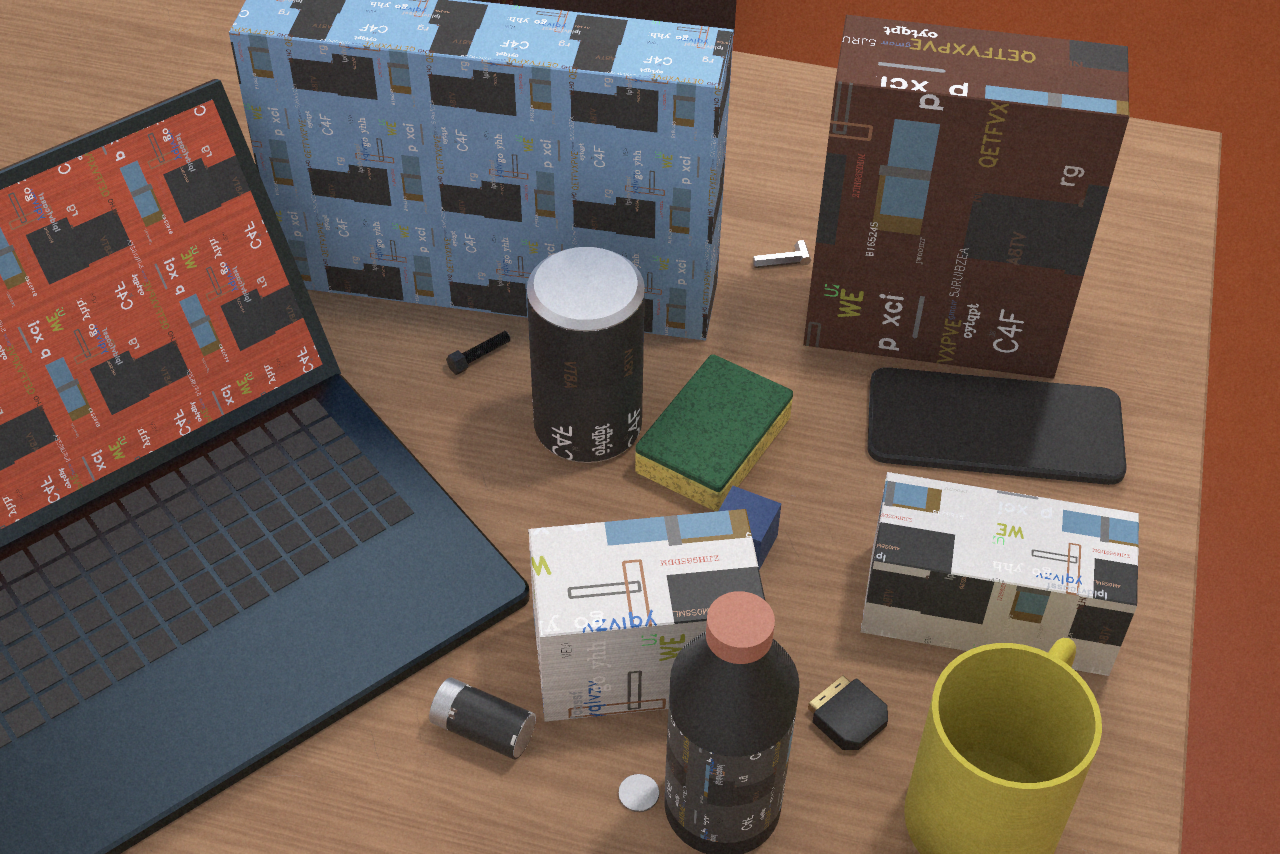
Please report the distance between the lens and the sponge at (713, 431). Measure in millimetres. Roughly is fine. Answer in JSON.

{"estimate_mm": 1018}

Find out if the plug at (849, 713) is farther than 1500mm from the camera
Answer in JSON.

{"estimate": false}

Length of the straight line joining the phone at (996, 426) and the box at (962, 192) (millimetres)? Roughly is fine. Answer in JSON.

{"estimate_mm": 151}

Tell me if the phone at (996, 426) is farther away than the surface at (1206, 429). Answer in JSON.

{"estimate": false}

